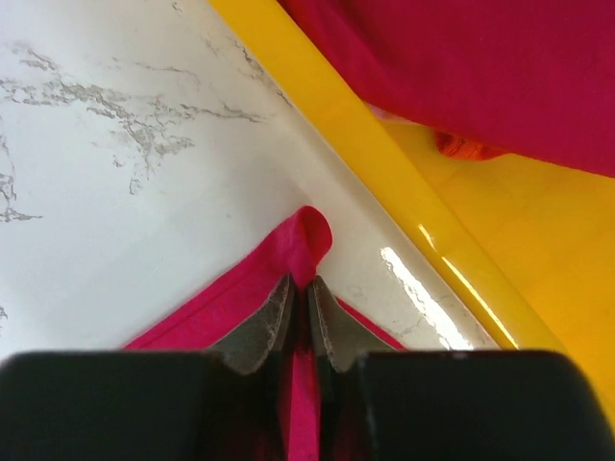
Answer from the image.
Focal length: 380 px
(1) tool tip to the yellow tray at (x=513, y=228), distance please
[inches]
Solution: Close to 3.4 inches.
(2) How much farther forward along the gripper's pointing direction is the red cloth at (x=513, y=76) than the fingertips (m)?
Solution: 0.015 meters.
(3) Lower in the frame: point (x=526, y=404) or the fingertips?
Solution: Point (x=526, y=404) is lower in the frame.
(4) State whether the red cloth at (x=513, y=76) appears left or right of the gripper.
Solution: Right!
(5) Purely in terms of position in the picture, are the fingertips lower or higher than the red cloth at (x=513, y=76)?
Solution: In the picture, the fingertips appear lower than the red cloth at (x=513, y=76).
